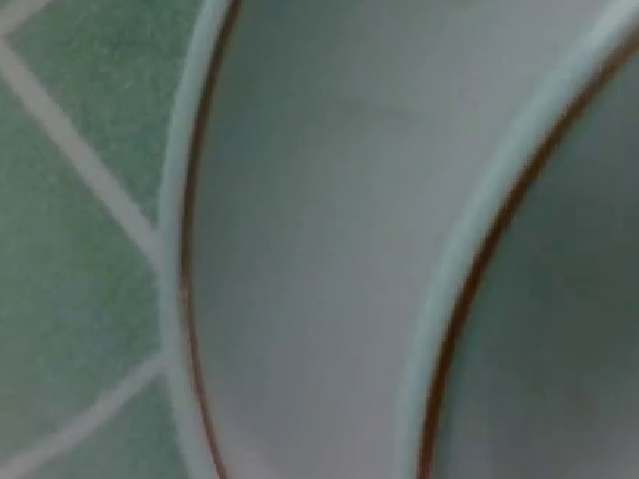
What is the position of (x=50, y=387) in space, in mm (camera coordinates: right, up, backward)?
(-36, -20, -181)

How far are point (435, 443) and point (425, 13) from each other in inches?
2.05

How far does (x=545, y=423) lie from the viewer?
16.3cm

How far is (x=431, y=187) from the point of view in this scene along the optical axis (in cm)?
16.0

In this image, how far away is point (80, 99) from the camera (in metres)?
0.169

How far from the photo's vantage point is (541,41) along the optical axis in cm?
15.6

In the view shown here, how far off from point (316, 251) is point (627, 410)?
0.139 ft

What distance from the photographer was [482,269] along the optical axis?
0.160 metres

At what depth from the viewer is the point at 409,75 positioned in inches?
6.21

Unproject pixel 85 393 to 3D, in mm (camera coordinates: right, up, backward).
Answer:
(-31, -21, -181)

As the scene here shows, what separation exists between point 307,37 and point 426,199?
0.079 feet

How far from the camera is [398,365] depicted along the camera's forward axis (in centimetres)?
16.6

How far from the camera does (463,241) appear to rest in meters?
0.160

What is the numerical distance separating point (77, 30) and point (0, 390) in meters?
0.050

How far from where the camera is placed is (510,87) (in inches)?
6.19

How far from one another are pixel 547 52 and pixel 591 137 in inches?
0.45

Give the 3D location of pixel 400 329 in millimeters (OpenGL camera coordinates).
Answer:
(10, -11, -165)

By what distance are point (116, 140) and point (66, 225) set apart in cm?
1.3
